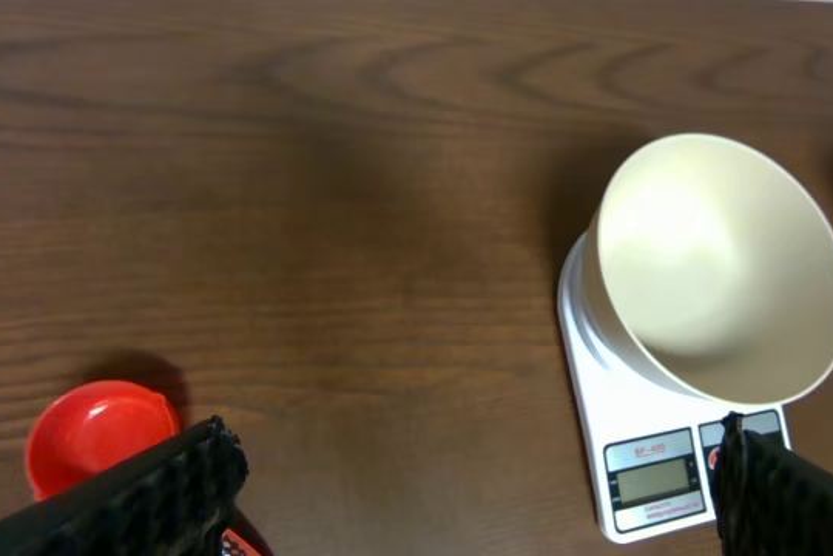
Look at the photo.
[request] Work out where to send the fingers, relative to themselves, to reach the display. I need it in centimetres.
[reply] 10.8 cm to the right, then 18.8 cm down, then 16.2 cm forward.
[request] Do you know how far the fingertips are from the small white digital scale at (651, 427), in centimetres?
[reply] 27.0 cm.
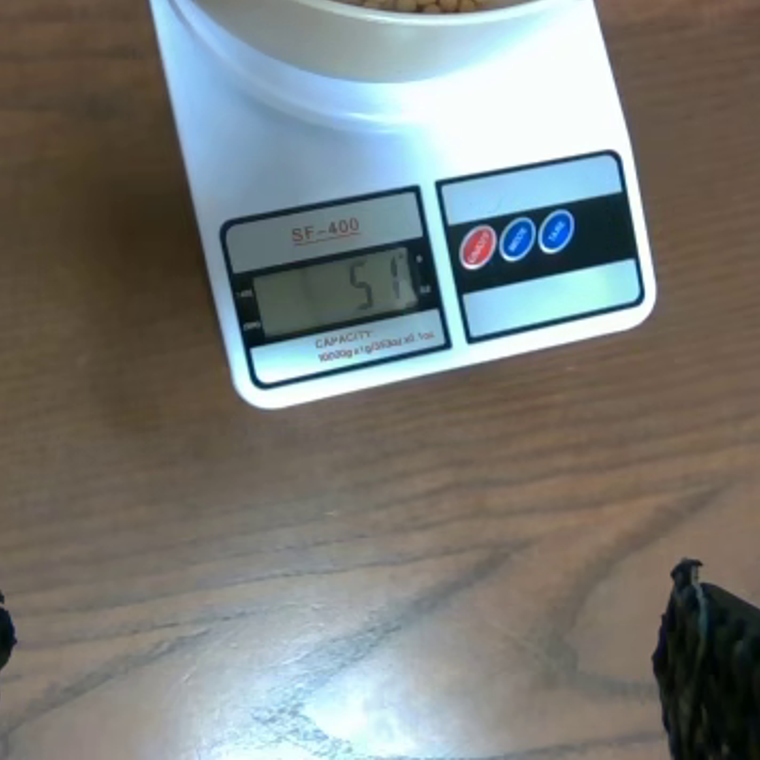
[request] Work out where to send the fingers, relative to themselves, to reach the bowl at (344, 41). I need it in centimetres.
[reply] 0.2 cm to the right, then 7.1 cm up, then 11.1 cm forward.
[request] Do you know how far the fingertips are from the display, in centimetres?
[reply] 14.5 cm.
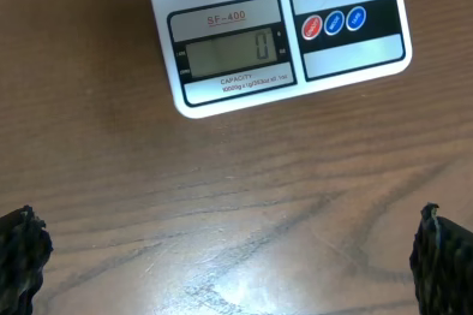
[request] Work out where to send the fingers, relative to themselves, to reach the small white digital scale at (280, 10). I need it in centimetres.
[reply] 2.8 cm to the right, then 1.8 cm up, then 15.9 cm forward.
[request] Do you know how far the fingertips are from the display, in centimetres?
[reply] 14.6 cm.
